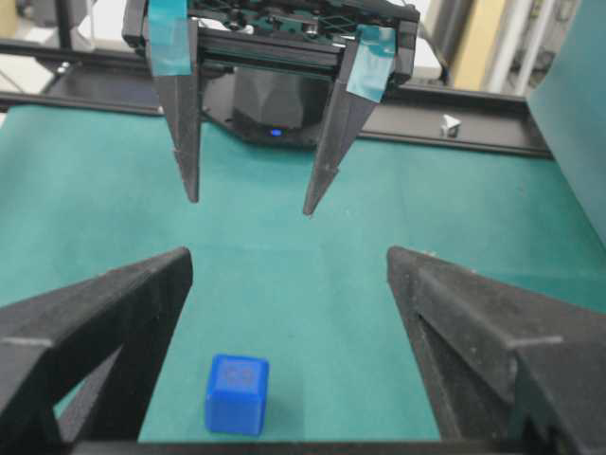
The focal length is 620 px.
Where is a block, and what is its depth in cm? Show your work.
Position in the image: (237, 394)
Opposite edges: (232, 433), (240, 356)
Size in the image = sqrt((240 - 232)^2 + (433 - 356)^2) = 77 px
Physical size: about 4.7 cm
Depth = focal length * physical size / size in the image = 620 * 4.7 / 77 = 37.8 cm
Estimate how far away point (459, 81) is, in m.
1.648
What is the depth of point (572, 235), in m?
0.607
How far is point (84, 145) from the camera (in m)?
0.648
